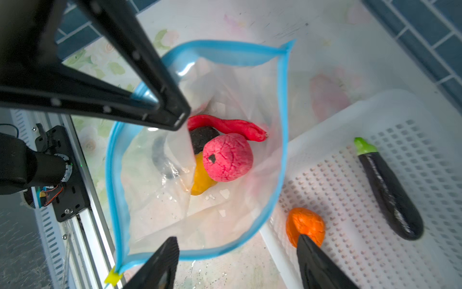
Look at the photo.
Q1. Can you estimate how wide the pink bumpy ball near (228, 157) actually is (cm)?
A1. Approximately 6.9 centimetres

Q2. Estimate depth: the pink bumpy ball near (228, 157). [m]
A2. Approximately 0.210 metres

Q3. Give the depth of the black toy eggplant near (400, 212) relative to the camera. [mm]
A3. Approximately 254 millimetres

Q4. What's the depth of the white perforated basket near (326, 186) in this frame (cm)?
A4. Approximately 31.0 centimetres

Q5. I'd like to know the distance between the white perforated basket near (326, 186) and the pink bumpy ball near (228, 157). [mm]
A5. Approximately 214 millimetres

